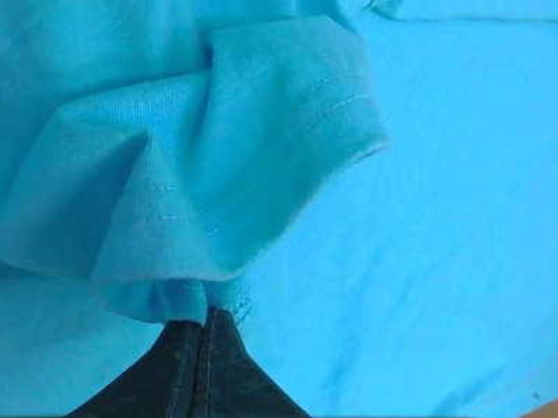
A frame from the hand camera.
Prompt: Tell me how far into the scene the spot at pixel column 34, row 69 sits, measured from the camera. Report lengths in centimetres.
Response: 13 cm

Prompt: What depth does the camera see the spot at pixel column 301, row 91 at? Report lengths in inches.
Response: 6 in

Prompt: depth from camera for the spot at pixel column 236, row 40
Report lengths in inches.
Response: 6 in

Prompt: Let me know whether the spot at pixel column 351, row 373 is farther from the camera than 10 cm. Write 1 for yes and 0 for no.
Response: 1

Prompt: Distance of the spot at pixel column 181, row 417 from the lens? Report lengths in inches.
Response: 3 in

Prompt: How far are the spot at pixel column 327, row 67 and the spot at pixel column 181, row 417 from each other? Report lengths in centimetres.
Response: 10 cm

